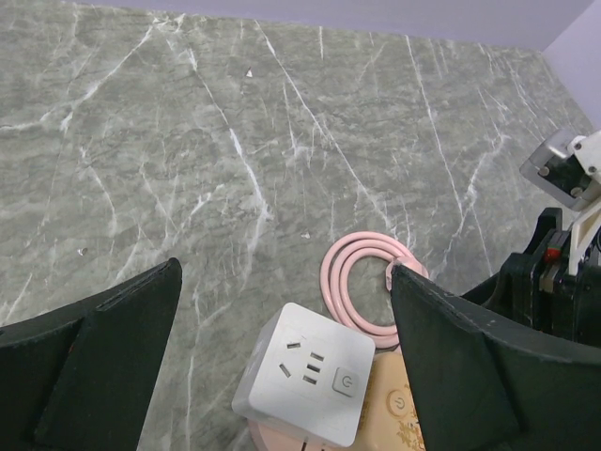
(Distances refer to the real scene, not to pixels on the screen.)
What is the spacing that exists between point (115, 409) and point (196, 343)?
0.560 ft

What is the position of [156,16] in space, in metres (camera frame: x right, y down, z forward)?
(-0.155, -0.230, 0.396)

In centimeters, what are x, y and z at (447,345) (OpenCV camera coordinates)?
(3.8, 3.0, 9.3)

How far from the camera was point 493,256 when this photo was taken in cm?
40.4

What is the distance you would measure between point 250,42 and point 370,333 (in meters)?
0.35

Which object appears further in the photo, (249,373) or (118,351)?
(249,373)

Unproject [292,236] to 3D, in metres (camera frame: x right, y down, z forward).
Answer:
(-0.006, 0.007, 0.330)

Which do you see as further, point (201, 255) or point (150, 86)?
point (150, 86)

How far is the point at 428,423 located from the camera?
106mm

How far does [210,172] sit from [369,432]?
240 mm

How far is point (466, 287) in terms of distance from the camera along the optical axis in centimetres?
37.1

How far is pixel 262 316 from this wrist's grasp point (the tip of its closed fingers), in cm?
15.1

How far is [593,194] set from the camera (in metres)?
0.19

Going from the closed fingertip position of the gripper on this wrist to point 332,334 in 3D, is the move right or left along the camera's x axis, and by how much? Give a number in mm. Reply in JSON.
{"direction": "right", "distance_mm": 25}

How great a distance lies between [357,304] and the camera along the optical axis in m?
0.32

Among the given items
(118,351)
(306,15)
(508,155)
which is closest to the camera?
(118,351)

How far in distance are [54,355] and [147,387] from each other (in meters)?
0.05

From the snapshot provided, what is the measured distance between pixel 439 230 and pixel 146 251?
291 mm

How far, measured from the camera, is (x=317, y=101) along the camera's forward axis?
42.0 centimetres

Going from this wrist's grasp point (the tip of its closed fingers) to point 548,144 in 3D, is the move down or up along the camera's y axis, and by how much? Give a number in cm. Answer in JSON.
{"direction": "up", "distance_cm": 6.3}

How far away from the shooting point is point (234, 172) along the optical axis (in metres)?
0.34

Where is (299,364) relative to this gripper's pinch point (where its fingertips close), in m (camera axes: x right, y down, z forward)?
(0.006, 0.054, 0.044)

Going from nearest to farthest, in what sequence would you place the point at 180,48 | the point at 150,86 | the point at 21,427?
the point at 21,427, the point at 150,86, the point at 180,48

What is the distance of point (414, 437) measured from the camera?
0.641ft

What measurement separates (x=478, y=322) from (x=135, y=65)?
383 millimetres

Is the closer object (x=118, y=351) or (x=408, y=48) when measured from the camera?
(x=118, y=351)

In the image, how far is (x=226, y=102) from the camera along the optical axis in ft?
1.23
